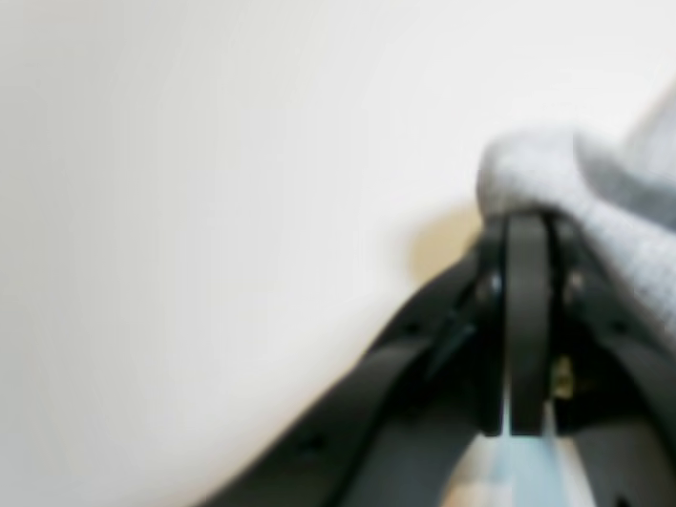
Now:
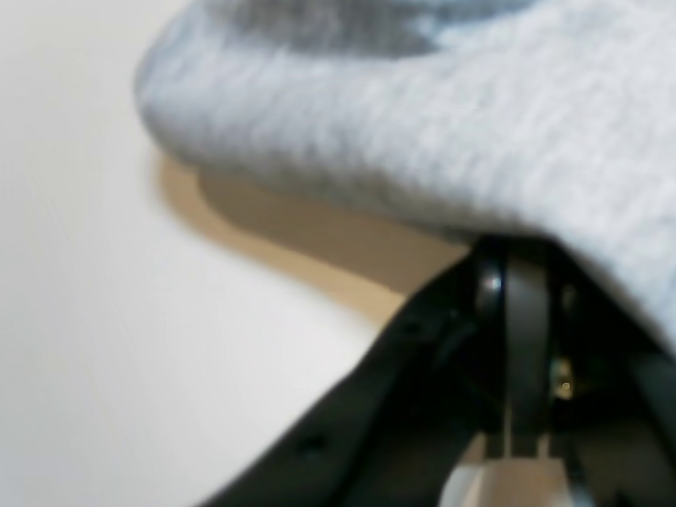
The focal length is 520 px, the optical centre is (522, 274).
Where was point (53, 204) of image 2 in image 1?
[273, 298]
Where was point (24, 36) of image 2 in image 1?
[266, 135]
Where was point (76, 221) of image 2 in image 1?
[294, 319]
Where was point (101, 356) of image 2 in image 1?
hidden
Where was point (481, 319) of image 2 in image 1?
on the gripper
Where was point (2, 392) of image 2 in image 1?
[188, 478]
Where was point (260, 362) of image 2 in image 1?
[465, 492]
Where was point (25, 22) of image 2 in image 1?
[270, 122]
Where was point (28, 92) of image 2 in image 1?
[263, 187]
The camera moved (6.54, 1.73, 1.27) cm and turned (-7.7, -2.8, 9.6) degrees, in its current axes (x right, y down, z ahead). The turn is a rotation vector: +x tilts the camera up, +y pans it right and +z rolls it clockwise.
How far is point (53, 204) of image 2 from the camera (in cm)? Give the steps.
Same point in image 1: (273, 298)
Lens distortion: small
With the camera's turn undone = (273, 298) rotated by (7.7, 2.8, -9.6) degrees = (305, 267)
Parallax in x = 305 − 53 = 252 px
Pixels from centre = 305 − 522 = -217 px
Depth = (focal length × move right − pixels from centre × move ahead) / parallax = (520 × 6.54 − (-217) × 1.27) / 252 = (3400.8 − (-275.59)) / 252 = 3676.39 / 252 = 14.6 cm
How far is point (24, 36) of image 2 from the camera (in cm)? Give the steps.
Same point in image 1: (266, 135)
Lens distortion: too large to triangulate
Depth by eye ≈ 15.0 cm
